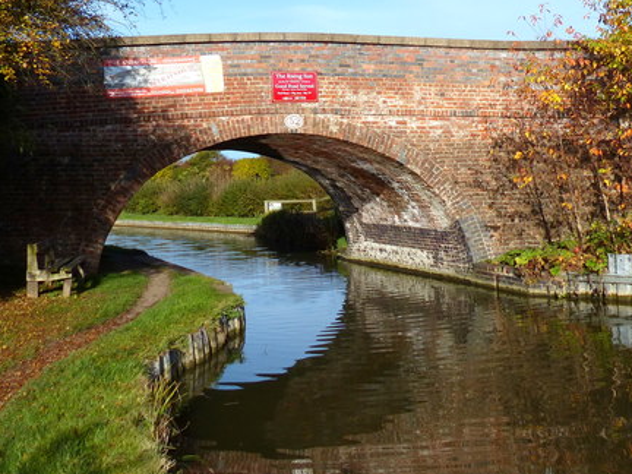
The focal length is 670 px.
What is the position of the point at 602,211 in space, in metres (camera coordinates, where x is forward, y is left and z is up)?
(13.20, -5.72, 0.51)

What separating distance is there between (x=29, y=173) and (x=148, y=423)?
325 inches

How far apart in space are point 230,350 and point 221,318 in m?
0.44

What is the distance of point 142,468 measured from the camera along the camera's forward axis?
14.2 feet

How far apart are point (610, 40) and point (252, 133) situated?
623cm

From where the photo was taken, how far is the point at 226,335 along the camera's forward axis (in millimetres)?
9100

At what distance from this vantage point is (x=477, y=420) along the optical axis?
5.97 meters

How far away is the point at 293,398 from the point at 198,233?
26.7 meters

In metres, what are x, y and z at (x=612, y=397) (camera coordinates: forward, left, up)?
(6.34, -2.81, -1.52)

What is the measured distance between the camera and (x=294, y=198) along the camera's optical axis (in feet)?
102

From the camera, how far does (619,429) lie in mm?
5509

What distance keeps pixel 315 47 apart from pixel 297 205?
59.0ft

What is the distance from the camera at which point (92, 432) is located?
4.94 metres

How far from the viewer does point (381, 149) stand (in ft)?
41.5

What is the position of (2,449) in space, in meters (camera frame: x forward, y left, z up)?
(4.71, 2.10, -1.42)

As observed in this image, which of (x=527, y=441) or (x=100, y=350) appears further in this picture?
(x=100, y=350)

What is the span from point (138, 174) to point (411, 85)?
5.27m

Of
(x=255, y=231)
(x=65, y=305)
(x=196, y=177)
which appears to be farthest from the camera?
(x=196, y=177)

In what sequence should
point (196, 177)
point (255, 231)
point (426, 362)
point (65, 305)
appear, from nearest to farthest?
point (426, 362) → point (65, 305) → point (255, 231) → point (196, 177)

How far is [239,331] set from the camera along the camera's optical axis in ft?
31.7

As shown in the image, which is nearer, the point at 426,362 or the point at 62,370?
the point at 62,370

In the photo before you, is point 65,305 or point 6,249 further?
point 6,249

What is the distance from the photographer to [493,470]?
16.1 feet
